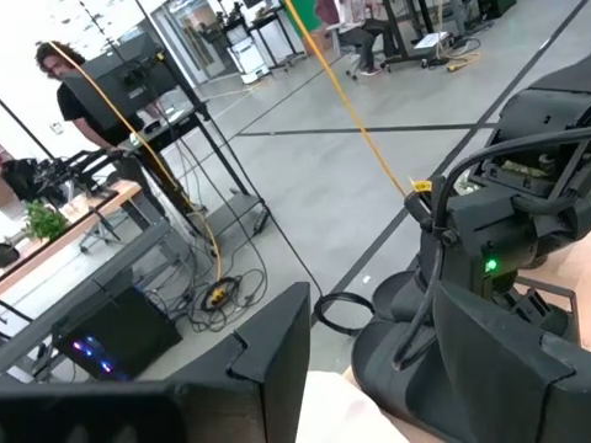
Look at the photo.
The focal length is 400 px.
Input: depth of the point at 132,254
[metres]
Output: 2.470
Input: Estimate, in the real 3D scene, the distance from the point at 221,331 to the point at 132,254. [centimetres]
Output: 71.1
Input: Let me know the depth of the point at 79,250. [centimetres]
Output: 428.4
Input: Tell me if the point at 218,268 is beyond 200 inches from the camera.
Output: No
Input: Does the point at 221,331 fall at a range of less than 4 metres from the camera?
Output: Yes
